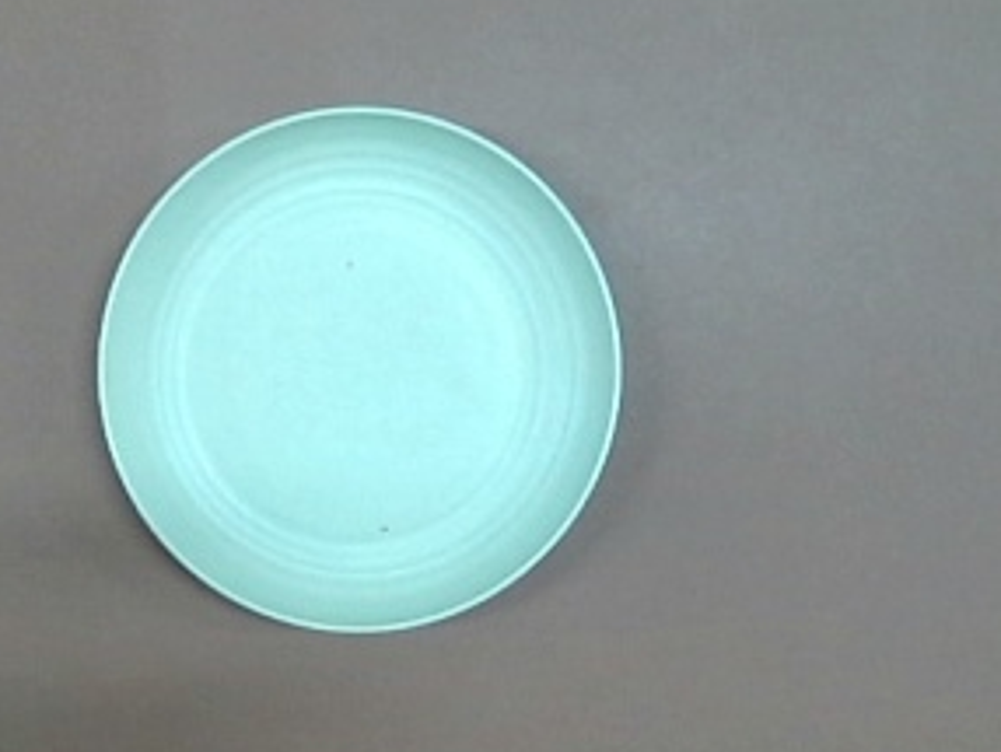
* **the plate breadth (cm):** 22
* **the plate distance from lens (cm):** 60
